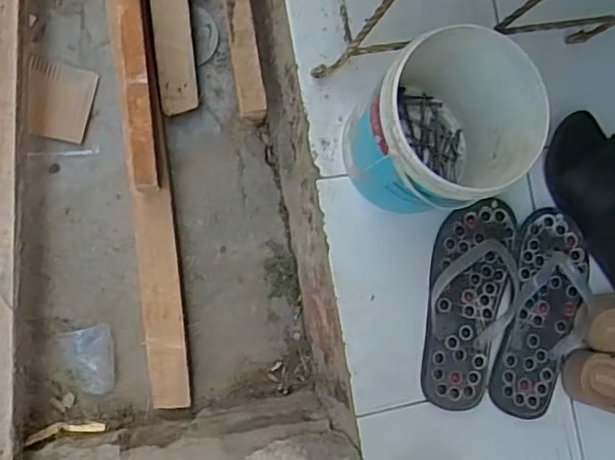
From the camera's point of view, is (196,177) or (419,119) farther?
(196,177)

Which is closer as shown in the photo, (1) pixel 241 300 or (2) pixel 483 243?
(2) pixel 483 243

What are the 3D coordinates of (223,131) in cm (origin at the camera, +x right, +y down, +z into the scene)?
(-13.6, -15.9, 98.2)

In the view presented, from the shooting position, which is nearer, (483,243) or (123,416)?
(483,243)

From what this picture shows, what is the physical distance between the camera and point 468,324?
812 millimetres

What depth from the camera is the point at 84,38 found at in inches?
37.88

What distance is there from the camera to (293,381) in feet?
3.071

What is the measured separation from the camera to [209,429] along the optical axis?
0.849 m

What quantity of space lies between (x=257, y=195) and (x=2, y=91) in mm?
391

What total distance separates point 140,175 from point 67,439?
398mm

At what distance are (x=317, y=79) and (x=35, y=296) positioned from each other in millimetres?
527

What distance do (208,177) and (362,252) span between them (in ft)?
1.013

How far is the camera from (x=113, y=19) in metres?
0.872

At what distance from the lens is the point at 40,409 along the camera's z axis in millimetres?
908

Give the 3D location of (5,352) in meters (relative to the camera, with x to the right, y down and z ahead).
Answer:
(-0.395, 0.161, 0.798)

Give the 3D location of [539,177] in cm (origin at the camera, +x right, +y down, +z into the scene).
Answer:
(33.4, -7.5, 87.4)

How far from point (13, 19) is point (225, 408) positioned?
0.629 metres

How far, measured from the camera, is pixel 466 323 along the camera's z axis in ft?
2.663

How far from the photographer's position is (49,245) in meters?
0.925

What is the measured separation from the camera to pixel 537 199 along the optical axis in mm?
874

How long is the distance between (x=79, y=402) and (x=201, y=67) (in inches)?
21.68
